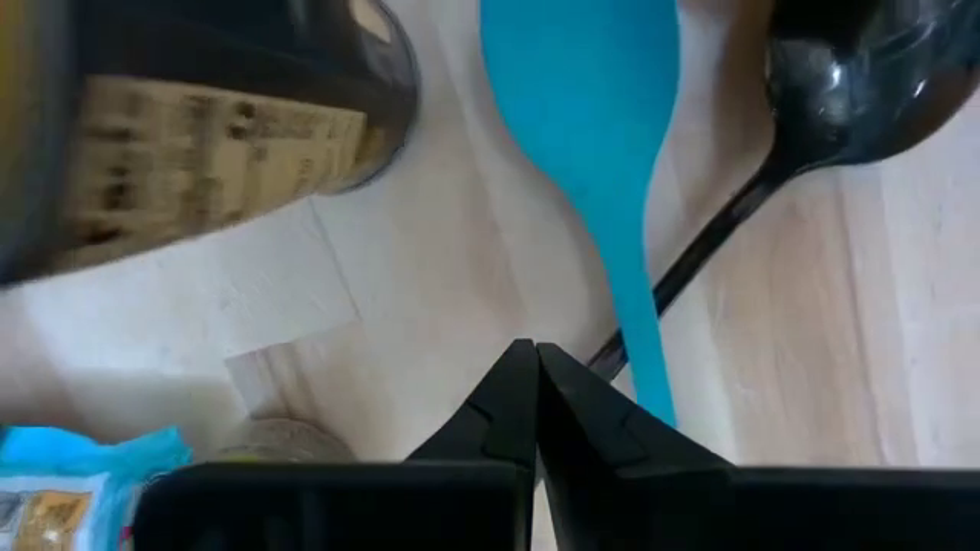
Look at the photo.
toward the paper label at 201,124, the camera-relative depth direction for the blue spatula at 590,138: closer
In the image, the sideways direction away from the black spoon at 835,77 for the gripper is left.
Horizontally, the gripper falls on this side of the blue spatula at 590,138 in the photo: left
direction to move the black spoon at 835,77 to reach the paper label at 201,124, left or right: left
